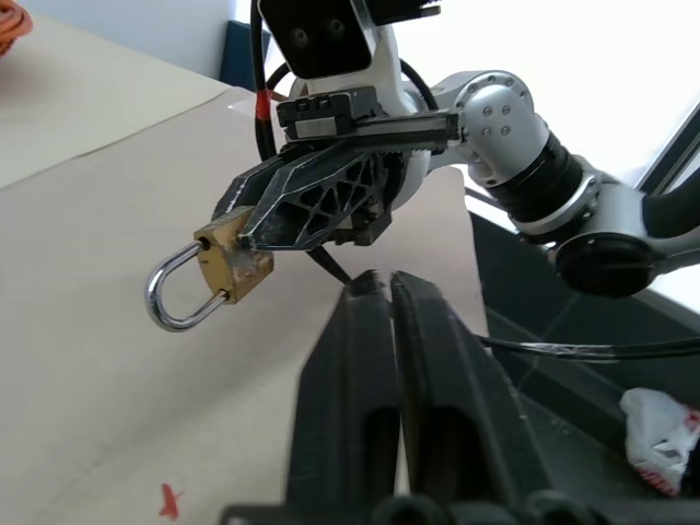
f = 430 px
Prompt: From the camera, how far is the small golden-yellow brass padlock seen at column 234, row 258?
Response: Approximately 12.0 centimetres

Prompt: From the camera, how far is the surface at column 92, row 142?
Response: Approximately 38.2 centimetres

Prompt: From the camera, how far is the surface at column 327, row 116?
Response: Approximately 16.9 centimetres

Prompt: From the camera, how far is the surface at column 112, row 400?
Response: Approximately 19.7 centimetres

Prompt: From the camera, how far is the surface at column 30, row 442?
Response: Approximately 17.1 centimetres

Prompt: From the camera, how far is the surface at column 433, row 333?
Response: Approximately 7.3 centimetres

